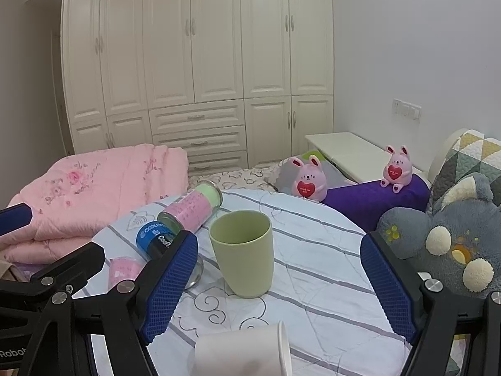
If a robot asked for the item further right, in the camera's view, chose wrongly, which did it take, the grey plush toy or the white paper cup at (253,355)?
=> The white paper cup.
From the viewpoint of someone standing in front of the camera but facing toward the lens, on which side, left or right, does the white paper cup at (253,355) sit relative to the grey plush toy?
=> Right.
Would an on-camera flash light the white paper cup at (253,355) more strongly than the grey plush toy?
=> Yes.
If depth is the z coordinate along the optical axis, pointing away from the lens, is the depth of the pale green cup at (242,235) higher than that of the grey plush toy?
=> No.
In 'the white paper cup at (253,355) is ___ the camera than the pale green cup at (242,235)', which phrase, farther from or closer to, would make the sentence wrong?
=> Farther from.
